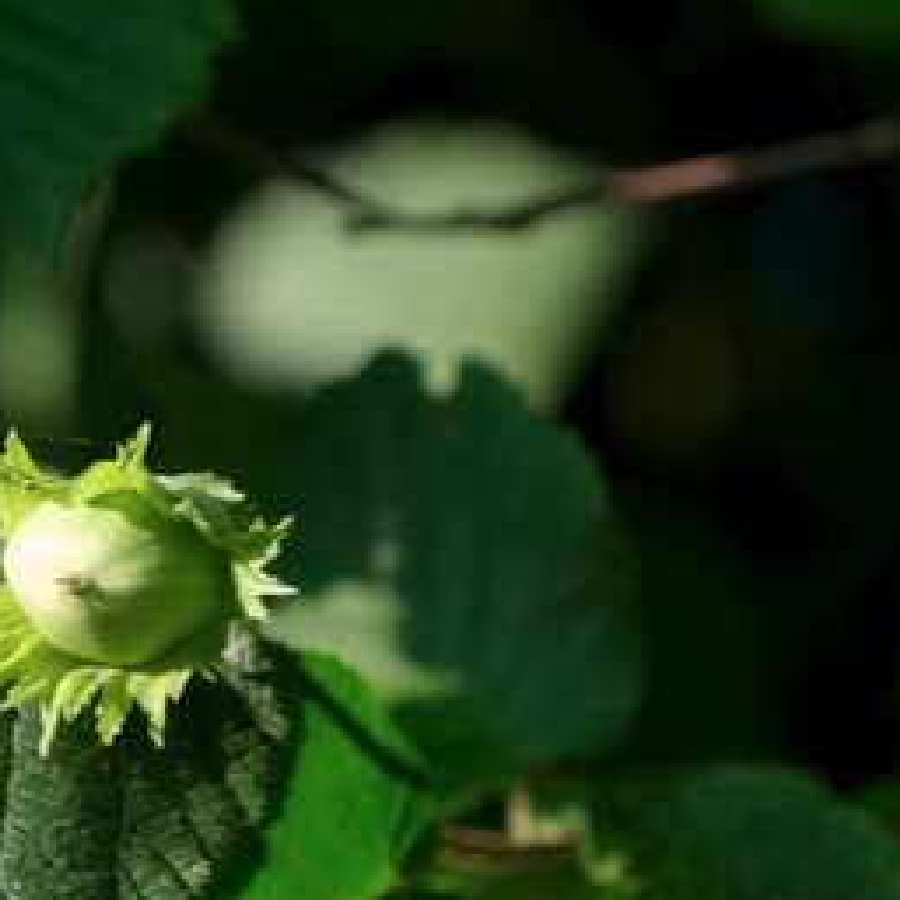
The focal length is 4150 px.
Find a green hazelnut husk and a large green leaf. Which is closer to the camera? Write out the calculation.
Green hazelnut husk: pixel (113, 586), depth ≈ 34.4 cm
Large green leaf: pixel (464, 569), depth ≈ 44.6 cm
Compare the depths: 34.4 < 44.6
Closer to the camera: green hazelnut husk
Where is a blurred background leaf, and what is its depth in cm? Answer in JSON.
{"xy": [418, 281], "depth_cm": 58.8}
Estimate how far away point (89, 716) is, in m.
0.36
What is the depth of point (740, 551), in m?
0.60
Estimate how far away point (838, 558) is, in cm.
60.2
